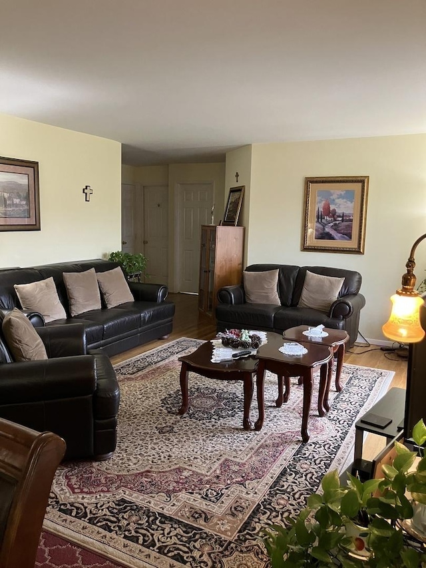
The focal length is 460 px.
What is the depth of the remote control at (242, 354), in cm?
342.2
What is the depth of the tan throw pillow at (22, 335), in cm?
281.4
